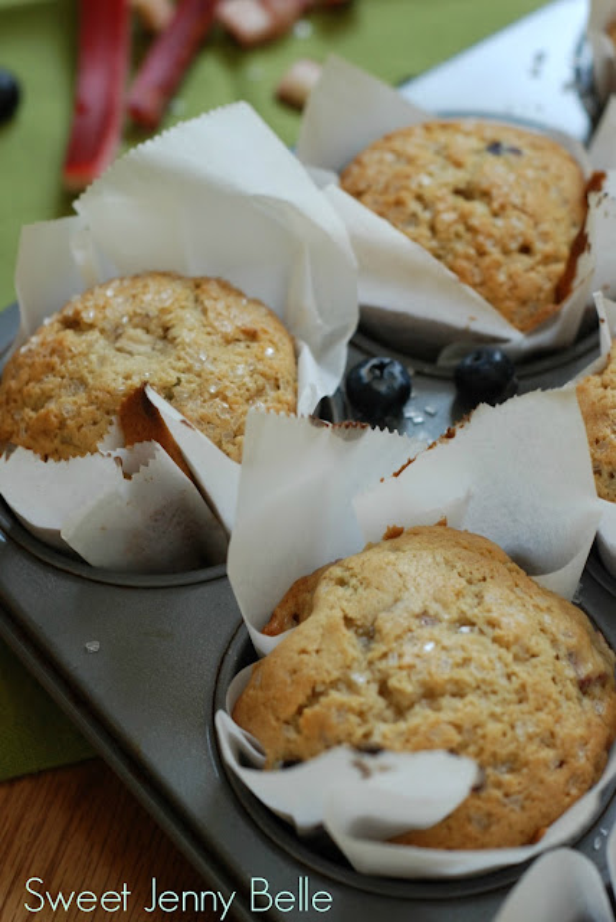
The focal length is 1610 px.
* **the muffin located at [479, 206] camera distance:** 426 mm
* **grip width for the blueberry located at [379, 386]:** 15 mm
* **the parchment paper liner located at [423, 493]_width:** 95 mm
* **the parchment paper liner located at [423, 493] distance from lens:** 354 mm
